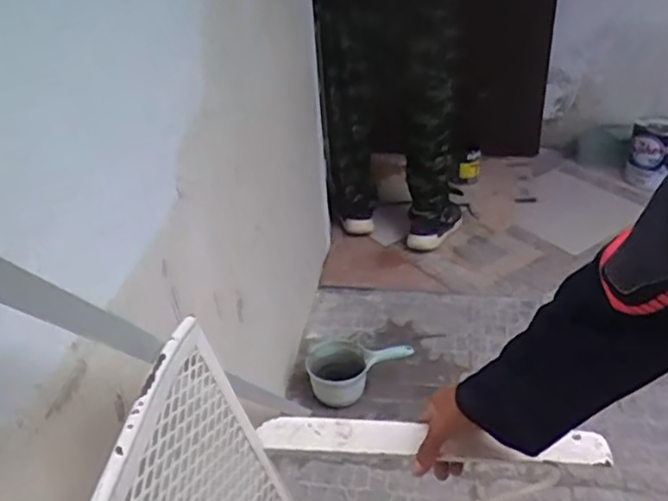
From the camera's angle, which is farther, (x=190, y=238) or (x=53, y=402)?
(x=190, y=238)

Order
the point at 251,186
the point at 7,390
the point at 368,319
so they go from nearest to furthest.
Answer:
the point at 7,390
the point at 251,186
the point at 368,319

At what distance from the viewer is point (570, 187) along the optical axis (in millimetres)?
2196

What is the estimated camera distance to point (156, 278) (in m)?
0.855

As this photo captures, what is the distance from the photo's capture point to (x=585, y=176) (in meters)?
2.255

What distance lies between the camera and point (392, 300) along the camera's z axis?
1785 millimetres

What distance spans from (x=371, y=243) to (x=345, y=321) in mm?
362

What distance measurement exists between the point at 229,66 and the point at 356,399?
0.781 meters

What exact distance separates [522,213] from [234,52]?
1266 millimetres

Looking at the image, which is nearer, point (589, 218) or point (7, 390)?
point (7, 390)

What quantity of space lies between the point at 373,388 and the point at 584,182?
118.2cm

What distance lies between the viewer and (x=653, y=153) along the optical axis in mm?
2137

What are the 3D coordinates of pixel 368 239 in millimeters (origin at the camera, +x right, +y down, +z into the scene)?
(107, -33, 2011)

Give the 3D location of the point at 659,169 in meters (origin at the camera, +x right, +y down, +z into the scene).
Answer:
(1.080, -0.268, 2.187)

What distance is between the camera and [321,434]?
741 millimetres

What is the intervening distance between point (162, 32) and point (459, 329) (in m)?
1.114

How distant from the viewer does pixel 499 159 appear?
2.389 m

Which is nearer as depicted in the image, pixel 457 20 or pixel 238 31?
pixel 238 31

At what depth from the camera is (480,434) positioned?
0.706m

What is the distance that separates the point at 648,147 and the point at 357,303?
1.130 metres

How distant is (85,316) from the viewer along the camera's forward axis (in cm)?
48.2

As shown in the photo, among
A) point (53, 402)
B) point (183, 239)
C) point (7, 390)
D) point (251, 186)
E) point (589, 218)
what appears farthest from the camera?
point (589, 218)

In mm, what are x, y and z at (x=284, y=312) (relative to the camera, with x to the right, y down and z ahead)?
(-106, 132, 1412)
